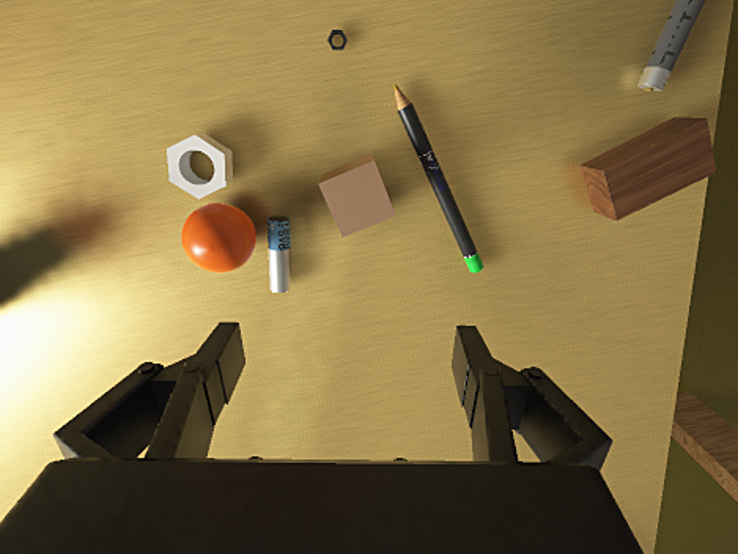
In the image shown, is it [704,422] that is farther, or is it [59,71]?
[704,422]

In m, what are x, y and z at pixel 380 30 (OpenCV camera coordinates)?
(0.007, -0.142, 0.227)

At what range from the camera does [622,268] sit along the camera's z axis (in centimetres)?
29.4

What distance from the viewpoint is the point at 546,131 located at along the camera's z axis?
0.253 metres

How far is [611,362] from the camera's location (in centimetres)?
32.8

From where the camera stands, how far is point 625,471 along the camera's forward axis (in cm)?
37.8

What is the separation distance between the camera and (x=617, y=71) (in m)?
0.241

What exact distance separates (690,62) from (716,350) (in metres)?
1.393

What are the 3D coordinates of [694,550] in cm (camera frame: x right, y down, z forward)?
(133.8, 112.0, 162.8)

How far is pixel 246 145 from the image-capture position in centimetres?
24.8

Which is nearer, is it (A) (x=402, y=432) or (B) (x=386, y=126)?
(B) (x=386, y=126)

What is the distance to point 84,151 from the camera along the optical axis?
0.805 ft

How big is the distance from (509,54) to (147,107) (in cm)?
21.7

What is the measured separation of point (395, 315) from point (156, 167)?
18.7 centimetres

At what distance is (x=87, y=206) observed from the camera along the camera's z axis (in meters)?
0.258

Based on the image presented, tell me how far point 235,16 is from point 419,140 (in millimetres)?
124

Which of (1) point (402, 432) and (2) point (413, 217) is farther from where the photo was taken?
(1) point (402, 432)
